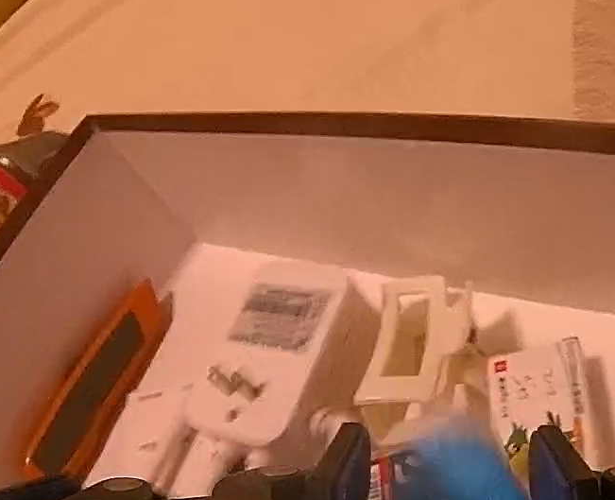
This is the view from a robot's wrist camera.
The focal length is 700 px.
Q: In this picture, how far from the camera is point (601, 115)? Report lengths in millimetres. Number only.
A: 369
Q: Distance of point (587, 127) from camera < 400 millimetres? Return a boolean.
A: true
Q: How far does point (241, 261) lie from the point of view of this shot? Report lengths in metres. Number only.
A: 0.430
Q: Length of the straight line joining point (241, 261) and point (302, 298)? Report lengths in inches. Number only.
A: 4.4
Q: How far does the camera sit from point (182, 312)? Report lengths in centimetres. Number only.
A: 42.7
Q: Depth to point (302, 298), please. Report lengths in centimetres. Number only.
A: 32.5
